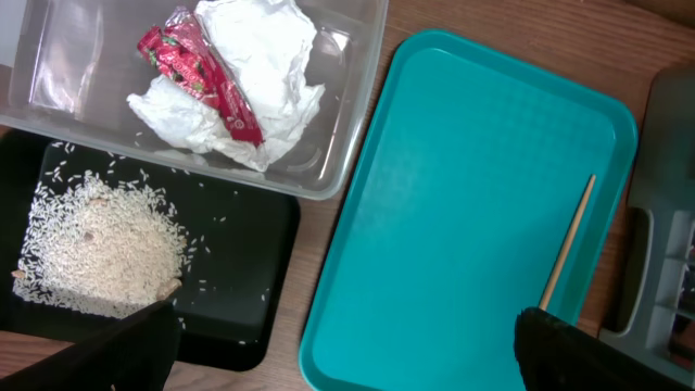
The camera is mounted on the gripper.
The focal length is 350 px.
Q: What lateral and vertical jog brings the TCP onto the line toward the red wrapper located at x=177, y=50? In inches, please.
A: 6.1 inches left, 2.0 inches up
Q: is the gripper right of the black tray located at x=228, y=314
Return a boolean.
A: true
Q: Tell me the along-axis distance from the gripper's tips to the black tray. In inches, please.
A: 8.3 inches
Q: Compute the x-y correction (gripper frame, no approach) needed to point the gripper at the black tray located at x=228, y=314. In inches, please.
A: 5.0 inches left, 8.1 inches down
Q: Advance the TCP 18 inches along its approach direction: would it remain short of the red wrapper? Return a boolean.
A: false
